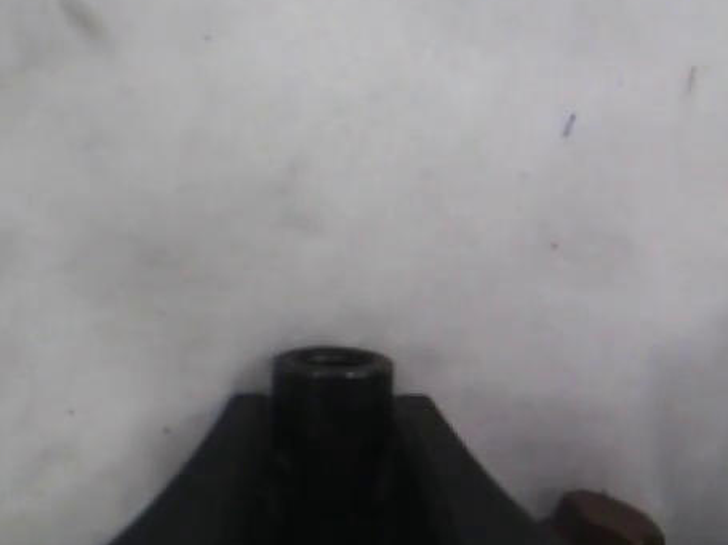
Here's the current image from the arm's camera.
Q: Does pixel column 184, row 515 appear deeper in the image than pixel column 93, row 23? Format: JSON
A: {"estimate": false}
Q: Give the depth of the sleeve at column 333, row 502 relative to the camera. Report lengths in mm. Format: JSON
A: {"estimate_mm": 106}
Q: Is pixel column 112, row 192 at less than 54 mm from the camera? Format: JSON
A: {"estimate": false}
Q: How far is pixel column 191, row 64 from where the picture was taken, in mm? Format: JSON
A: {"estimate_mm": 116}
Q: How long would a straight line from pixel column 93, row 23 to the sleeve at column 333, row 502 be, in mm? Format: JSON
A: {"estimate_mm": 77}
Q: What's the depth of pixel column 184, row 87 in this frame, in mm? Format: JSON
A: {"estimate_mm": 117}
Q: Checking: how far is pixel column 704, row 478 from my camera right now, in mm? Format: JSON
A: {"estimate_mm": 136}
